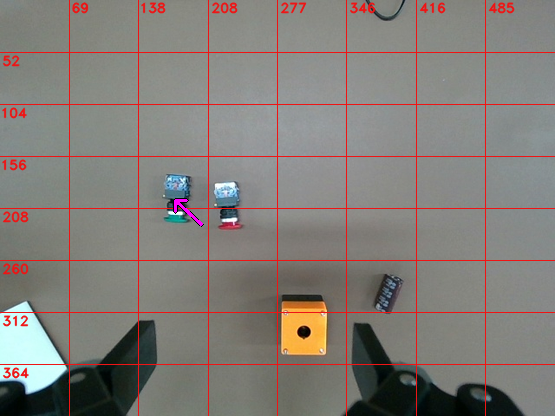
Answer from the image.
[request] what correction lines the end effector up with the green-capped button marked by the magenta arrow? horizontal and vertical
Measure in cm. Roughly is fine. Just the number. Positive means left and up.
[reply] 16, 3
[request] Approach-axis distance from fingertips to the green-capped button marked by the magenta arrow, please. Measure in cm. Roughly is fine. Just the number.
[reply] 40
